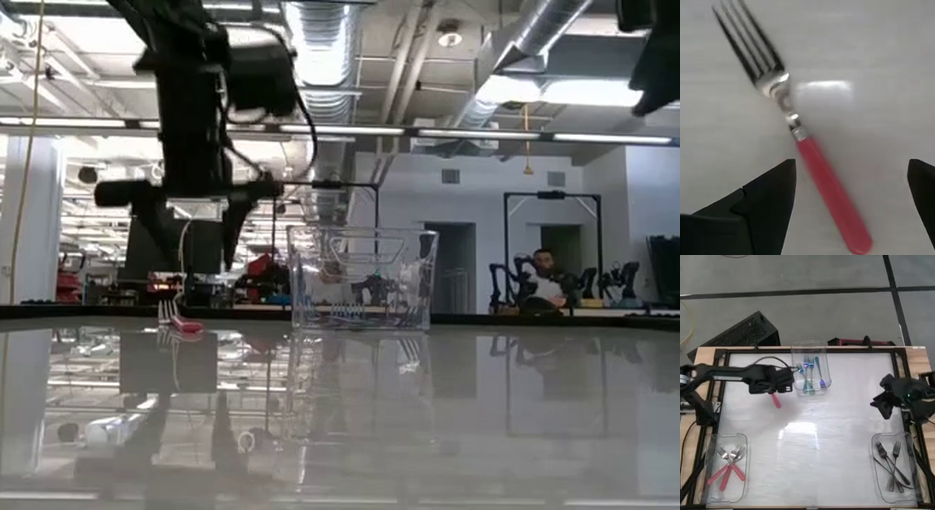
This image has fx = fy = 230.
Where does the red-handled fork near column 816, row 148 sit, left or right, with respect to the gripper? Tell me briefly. Left.
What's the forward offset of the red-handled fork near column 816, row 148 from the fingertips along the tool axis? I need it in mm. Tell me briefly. 71 mm ahead.
